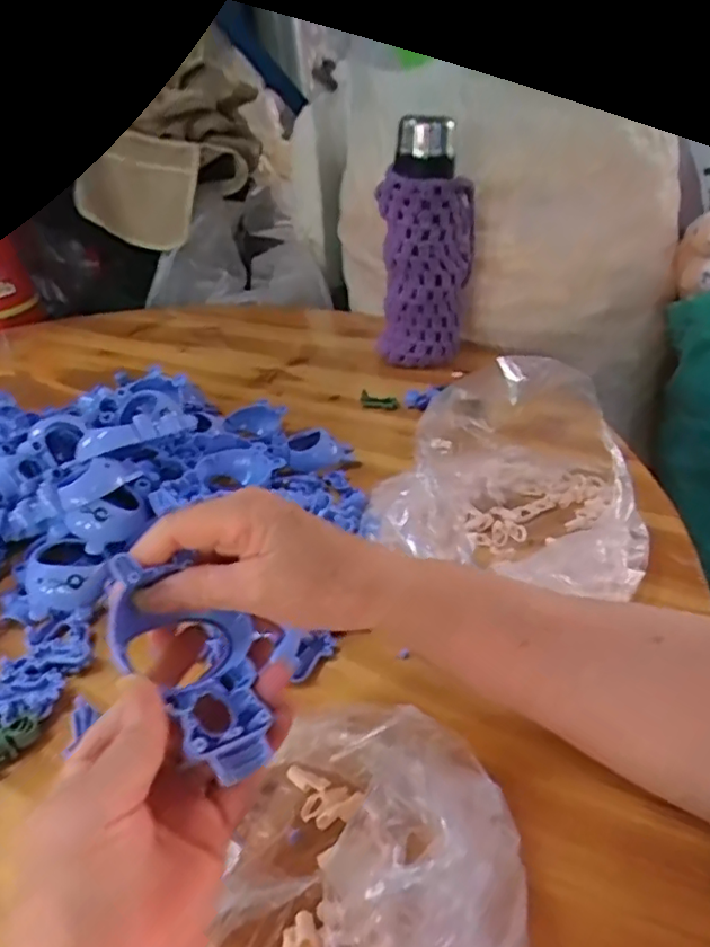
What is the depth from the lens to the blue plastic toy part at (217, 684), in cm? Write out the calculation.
Edges: (112, 558), (267, 762)
True size across the line of sight ≈ 10.8 cm
Size in the image = √((267 − 112)² + (762 − 558)²) = 256 px
Focal length ≈ 660 px
Distance = focal length × true size / size in the image = 660 × 10.8 / 256 = 27.8 cm
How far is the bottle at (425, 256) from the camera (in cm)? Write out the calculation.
Edges: (425, 116), (425, 368)
True size across the line of sight ≈ 28.1 cm
Size in the image = 368 − 116 = 252 px
Distance = focal length × true size / size in the image = 660 × 28.1 / 252 = 73.6 cm
